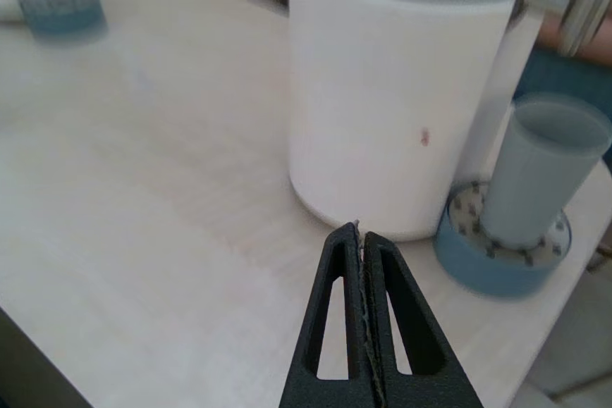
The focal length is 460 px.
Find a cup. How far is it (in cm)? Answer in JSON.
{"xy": [559, 134], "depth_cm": 38.8}
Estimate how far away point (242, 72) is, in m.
0.711
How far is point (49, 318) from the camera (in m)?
0.404
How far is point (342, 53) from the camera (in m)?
0.341
